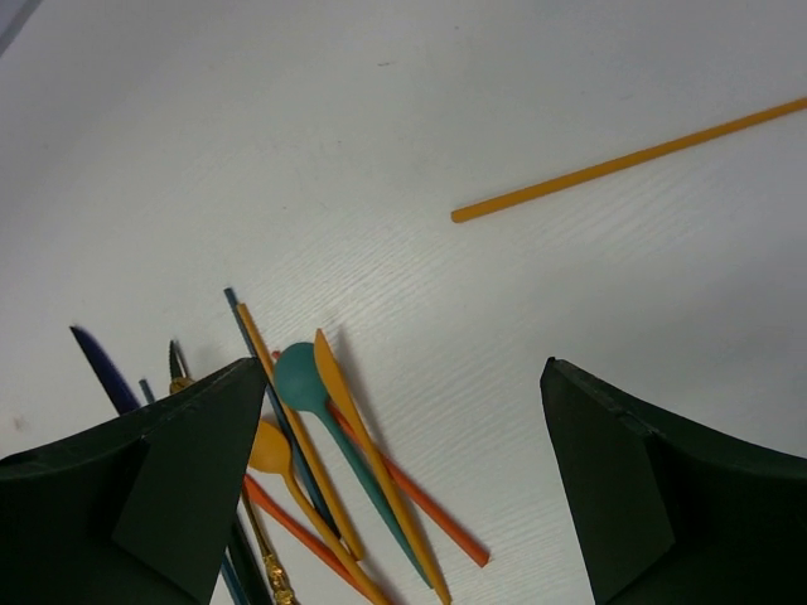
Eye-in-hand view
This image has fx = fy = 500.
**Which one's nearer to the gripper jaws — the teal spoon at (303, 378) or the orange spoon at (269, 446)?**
teal spoon

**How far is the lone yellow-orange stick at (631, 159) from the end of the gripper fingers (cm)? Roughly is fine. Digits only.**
18

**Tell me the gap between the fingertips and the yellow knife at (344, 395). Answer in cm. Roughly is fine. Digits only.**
16

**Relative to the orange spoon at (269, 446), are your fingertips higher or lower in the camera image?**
higher

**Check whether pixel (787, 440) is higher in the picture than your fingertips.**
no

